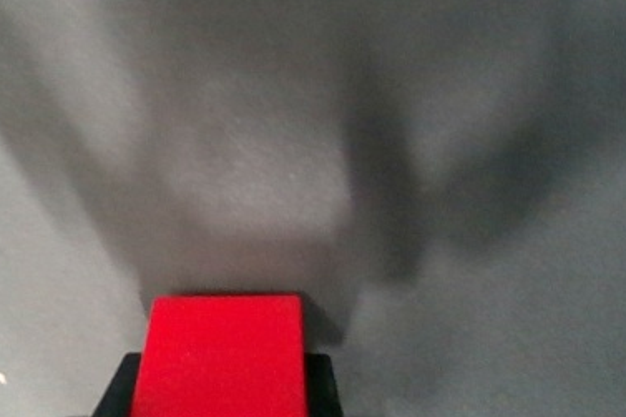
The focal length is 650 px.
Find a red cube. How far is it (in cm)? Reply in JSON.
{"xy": [220, 399], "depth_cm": 12.9}
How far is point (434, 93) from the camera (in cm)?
12.3
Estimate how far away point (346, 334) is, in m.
0.160
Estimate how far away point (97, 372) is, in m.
0.174
